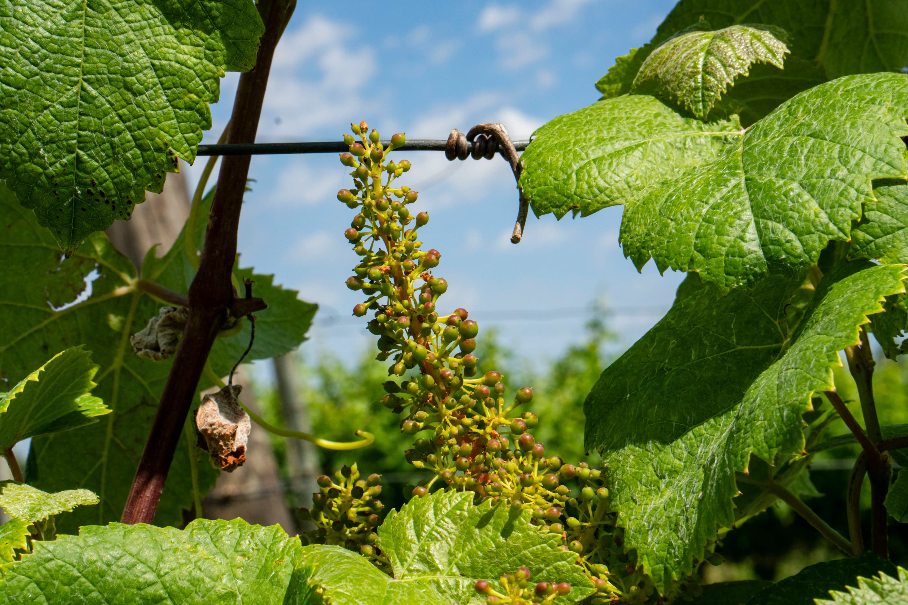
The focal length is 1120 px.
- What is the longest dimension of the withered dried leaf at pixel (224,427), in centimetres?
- I'd guess 2.3 cm.
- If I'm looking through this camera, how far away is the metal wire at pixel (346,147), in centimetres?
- Roughly 31.4 cm.
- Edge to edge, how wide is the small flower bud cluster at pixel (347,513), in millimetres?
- 22 mm
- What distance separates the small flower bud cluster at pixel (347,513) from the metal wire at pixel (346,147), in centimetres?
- Around 10.1 cm.
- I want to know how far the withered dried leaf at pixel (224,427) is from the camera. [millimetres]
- Maybe 317 mm.
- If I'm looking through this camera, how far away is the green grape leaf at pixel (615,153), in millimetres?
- The camera is 313 mm from the green grape leaf at pixel (615,153).
